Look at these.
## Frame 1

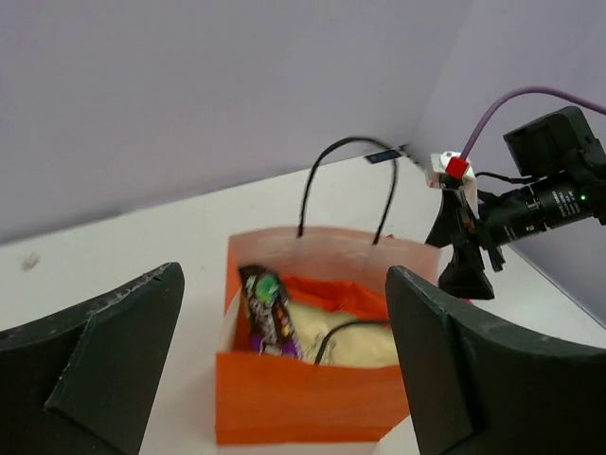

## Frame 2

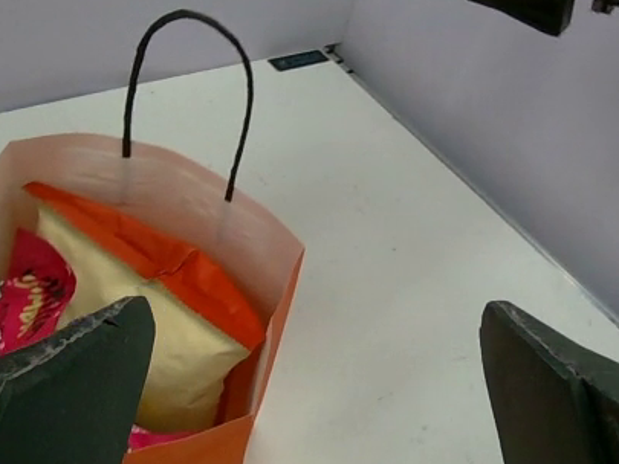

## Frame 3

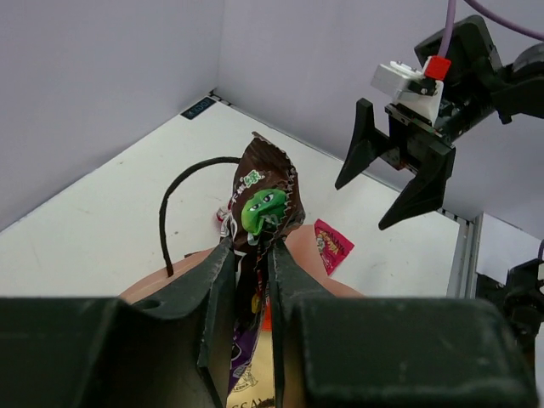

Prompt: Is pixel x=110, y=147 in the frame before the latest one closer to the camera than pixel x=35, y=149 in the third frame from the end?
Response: Yep

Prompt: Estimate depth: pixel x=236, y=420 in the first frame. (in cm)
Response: 37.8 centimeters

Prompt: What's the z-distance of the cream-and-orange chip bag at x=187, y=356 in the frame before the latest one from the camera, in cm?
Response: 33.5 centimeters

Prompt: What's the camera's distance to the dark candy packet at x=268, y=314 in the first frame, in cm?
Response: 31.1 centimeters

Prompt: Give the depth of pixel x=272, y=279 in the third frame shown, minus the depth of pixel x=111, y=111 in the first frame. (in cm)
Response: -45.1 centimeters

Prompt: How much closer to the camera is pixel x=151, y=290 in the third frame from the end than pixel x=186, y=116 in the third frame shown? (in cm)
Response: 69.4 centimeters

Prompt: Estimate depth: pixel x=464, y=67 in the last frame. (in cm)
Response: 37.8 centimeters

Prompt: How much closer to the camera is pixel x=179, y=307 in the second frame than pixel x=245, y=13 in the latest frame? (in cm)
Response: 41.1 centimeters

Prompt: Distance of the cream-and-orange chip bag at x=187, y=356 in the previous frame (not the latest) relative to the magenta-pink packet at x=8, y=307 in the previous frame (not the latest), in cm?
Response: 11.0 centimeters

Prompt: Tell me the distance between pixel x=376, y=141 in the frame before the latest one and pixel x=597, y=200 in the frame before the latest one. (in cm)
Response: 31.6 centimeters

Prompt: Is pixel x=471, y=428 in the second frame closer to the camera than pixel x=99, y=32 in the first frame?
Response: Nope

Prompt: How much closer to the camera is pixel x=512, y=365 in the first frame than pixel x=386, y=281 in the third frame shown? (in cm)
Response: 55.5 centimeters

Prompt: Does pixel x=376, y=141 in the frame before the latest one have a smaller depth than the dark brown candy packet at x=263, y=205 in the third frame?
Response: Nope

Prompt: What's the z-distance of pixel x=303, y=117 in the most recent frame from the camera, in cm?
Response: 84.9 centimeters

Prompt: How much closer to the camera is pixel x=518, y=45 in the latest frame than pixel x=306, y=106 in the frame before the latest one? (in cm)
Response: 35.1 centimeters

